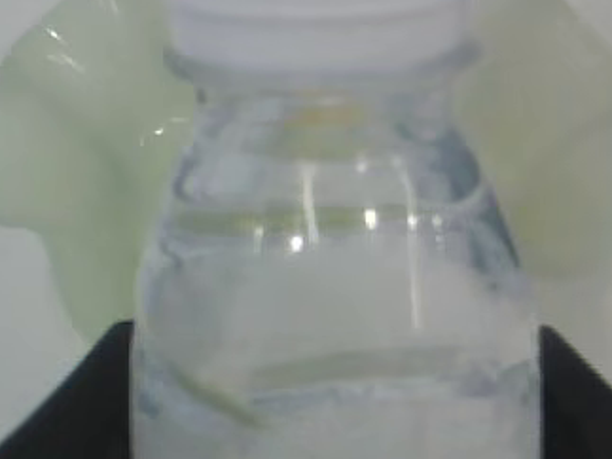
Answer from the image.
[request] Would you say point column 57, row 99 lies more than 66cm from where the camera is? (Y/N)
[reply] N
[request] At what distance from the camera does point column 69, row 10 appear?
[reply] 34.9cm
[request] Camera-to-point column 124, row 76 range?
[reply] 36.3cm
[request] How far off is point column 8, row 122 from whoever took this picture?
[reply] 31.5cm
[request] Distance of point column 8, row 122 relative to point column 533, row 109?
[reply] 18.7cm
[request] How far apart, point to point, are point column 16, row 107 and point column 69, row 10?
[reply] 5.1cm
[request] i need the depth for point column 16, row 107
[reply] 32.0cm
